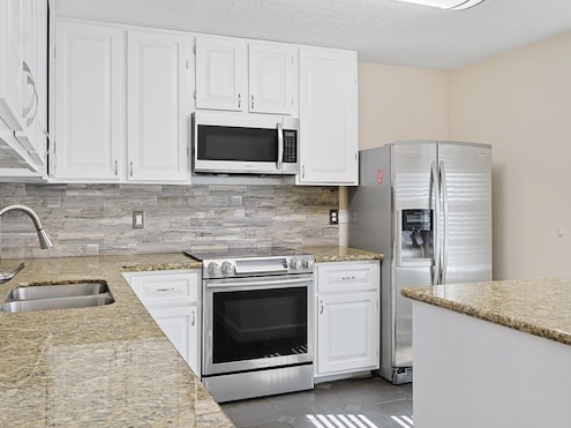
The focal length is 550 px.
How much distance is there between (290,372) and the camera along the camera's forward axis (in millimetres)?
3628

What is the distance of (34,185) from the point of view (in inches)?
145

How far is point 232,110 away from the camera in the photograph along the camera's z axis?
3754mm

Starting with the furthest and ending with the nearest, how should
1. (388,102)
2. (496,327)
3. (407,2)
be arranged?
(388,102) → (407,2) → (496,327)

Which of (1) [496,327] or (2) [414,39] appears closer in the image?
(1) [496,327]

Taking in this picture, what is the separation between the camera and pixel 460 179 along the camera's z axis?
3.86m

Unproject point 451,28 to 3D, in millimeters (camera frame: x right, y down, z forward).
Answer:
(1079, -1207, 3524)

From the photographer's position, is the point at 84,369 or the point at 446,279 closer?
the point at 84,369

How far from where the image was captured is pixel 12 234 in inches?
143

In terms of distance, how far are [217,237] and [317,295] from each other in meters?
0.89

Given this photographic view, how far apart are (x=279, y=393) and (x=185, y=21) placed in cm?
245

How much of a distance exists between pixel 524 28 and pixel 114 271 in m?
2.92

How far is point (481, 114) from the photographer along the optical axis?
438 centimetres

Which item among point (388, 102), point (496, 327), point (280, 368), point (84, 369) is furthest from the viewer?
point (388, 102)

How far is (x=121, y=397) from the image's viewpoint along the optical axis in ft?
3.26

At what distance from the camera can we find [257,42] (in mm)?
3821

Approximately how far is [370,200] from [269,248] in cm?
84

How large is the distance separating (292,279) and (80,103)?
172 centimetres

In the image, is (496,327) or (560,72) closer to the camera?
(496,327)

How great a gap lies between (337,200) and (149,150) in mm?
1560

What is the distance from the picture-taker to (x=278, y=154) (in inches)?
150

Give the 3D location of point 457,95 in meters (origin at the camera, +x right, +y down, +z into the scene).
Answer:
(1.48, -1.02, 4.67)

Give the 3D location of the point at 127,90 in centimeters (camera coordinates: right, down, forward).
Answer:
(-100, -78, 355)
